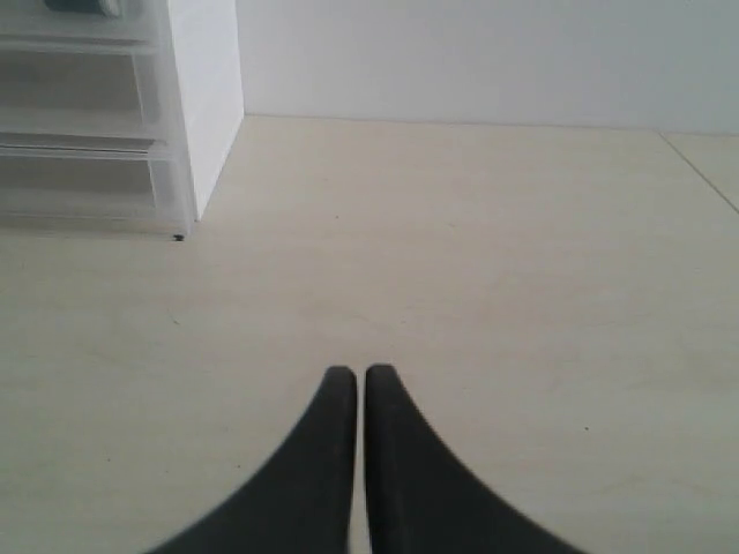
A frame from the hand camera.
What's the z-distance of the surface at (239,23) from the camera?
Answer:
Looks like 60.5 cm.
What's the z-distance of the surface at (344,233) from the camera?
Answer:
Looks like 47.0 cm.
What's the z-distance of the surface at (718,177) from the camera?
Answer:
Looks like 57.9 cm.
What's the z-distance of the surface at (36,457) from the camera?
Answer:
Looks like 29.2 cm.
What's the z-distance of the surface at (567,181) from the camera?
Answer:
Looks like 55.9 cm.
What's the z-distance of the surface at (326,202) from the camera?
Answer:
Looks like 51.0 cm.
